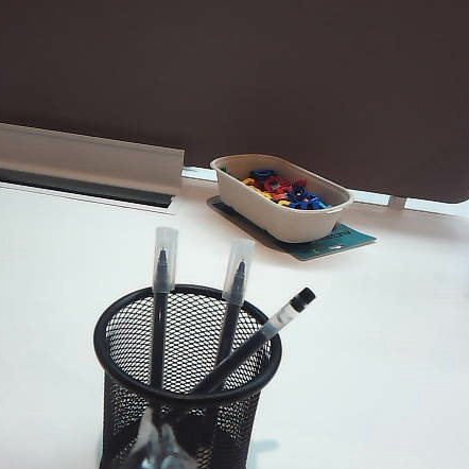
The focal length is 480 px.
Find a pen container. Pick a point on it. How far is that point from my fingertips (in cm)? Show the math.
Where the fingertips would meet: at (157, 440), depth ≈ 9.6 cm
Pen container: at (213, 429), depth ≈ 21.6 cm
Forward = object depth - fingertip depth = 21.6 - 9.6 = 12.0 cm
Right of the fingertips ≈ 1.4 cm
Down from the fingertips ≈ 4.1 cm
Total distance = √(forward² + right² + down²) = √(12.0² + 1.4² + 4.1²) = 12.8 cm
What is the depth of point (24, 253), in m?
0.485
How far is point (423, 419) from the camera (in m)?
0.335
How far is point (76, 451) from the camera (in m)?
0.283
